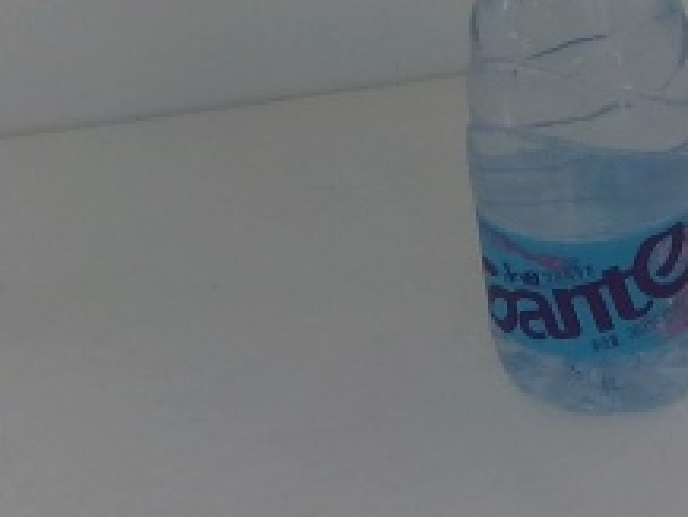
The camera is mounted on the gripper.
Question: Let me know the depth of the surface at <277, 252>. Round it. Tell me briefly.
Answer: Its depth is about 52cm.

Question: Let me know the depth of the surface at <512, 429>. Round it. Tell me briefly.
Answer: Its depth is about 41cm.

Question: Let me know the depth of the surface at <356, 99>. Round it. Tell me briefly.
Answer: Its depth is about 63cm.

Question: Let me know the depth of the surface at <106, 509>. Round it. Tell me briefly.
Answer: Its depth is about 41cm.

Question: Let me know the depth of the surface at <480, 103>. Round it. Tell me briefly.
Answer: Its depth is about 38cm.

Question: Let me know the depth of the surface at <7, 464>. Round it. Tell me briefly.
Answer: Its depth is about 43cm.

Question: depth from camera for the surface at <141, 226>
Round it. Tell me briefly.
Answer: About 56cm.

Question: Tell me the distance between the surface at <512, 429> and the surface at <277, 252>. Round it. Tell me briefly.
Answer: My estimate is 14cm.

